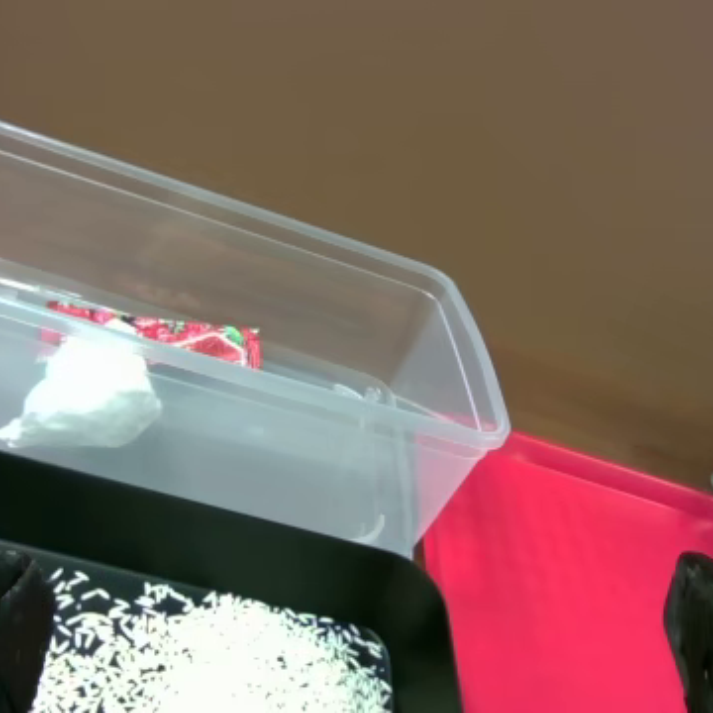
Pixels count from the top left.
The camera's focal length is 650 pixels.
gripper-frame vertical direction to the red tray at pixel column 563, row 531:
Down.
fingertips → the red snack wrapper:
33.9 cm.
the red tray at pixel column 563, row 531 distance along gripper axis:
25.0 cm.
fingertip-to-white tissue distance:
19.6 cm.
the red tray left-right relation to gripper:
Right.
